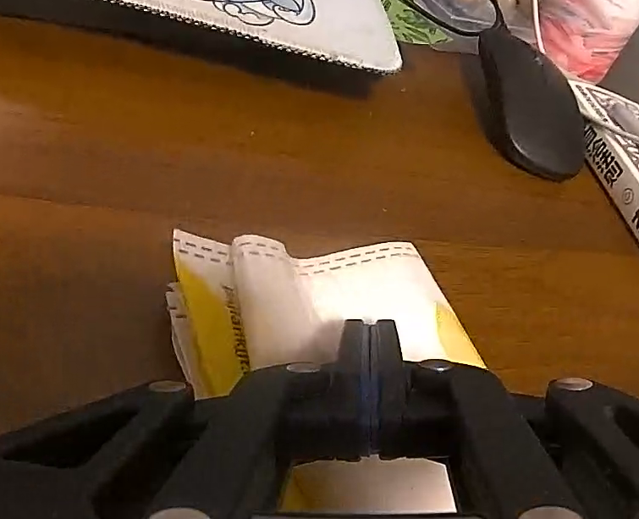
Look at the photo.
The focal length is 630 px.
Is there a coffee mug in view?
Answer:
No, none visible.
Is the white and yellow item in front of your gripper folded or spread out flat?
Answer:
It is folded, with its layers visible at the left side.
How far would I have to move to get from the black mouse at <525, 119> to the wooden desk at <30, 179> in a straight line? (in inches)
Answer:
9 in
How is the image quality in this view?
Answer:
Somewhat soft, with bright glare near the gripper.
Which of the wooden desk at <30, 179> or the spot at pixel <206, 0> is the shorter distance from the camera?
Answer:
The wooden desk at <30, 179>
Of the spot at pixel <123, 348> and the black mouse at <525, 119>, which is a longer way from the camera?
Answer:
The black mouse at <525, 119>
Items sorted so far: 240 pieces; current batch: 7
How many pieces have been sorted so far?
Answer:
240 pieces
